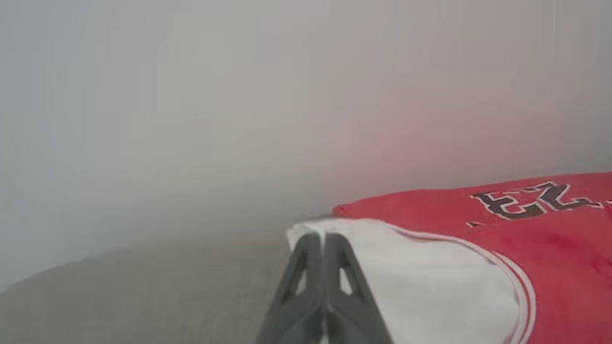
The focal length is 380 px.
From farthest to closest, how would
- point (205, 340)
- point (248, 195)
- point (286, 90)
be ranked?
point (248, 195), point (286, 90), point (205, 340)

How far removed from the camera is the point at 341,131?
1.170 feet

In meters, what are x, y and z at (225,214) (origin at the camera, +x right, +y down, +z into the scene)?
(-0.090, 0.048, 0.431)

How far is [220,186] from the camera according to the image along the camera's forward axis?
39.6 centimetres

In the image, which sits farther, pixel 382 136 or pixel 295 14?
pixel 382 136

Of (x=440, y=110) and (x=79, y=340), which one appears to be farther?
(x=440, y=110)

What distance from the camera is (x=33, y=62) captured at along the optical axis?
0.961ft

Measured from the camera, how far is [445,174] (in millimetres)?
413

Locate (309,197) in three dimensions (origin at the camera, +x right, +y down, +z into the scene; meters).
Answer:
(0.004, 0.028, 0.420)

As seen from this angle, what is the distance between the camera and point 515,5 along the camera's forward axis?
29.2 cm

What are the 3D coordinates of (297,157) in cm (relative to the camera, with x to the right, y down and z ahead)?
(-0.9, -1.4, 37.6)

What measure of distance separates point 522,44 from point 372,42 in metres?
0.129

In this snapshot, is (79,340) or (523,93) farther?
(523,93)

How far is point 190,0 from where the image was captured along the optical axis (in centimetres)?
26.4

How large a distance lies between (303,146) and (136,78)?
15.2 cm

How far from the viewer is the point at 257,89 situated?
0.318 metres

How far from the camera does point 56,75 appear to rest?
0.299 meters

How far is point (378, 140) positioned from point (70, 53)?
26.3 centimetres

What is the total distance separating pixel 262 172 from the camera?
38.6 centimetres

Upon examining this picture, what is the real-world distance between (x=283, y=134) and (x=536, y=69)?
234mm

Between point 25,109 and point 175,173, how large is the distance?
5.13 inches

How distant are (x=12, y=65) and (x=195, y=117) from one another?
13.8 cm

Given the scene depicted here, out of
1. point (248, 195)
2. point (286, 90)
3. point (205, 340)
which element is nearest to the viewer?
point (205, 340)
